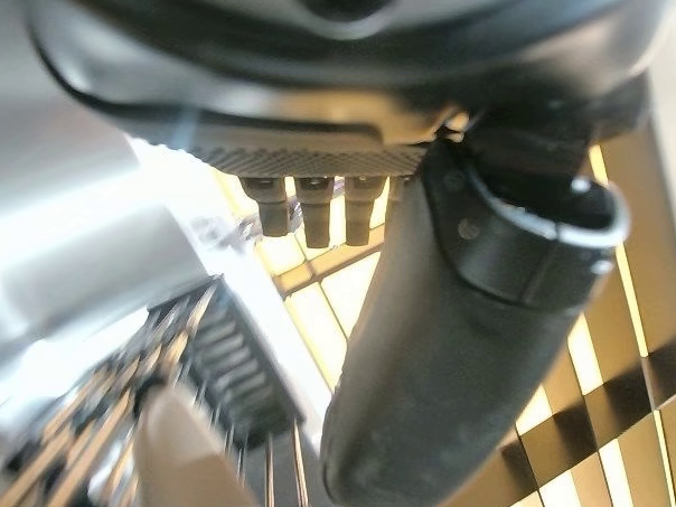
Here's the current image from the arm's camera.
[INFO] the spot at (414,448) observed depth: 0.068 meters
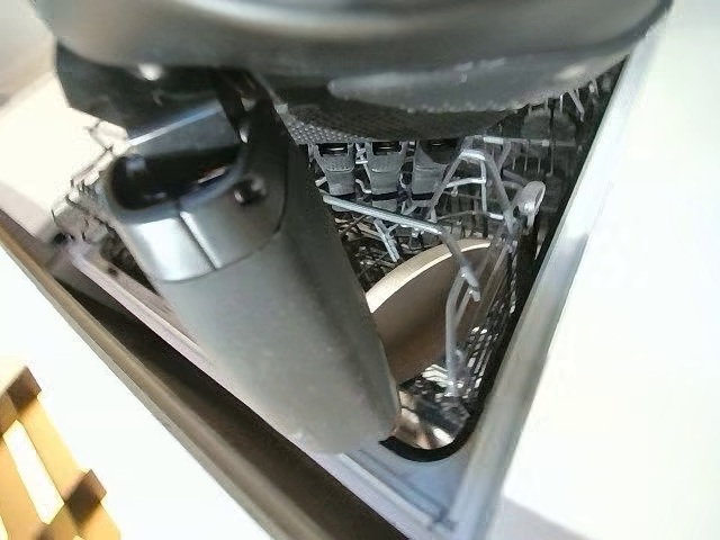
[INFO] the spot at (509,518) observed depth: 0.130 meters
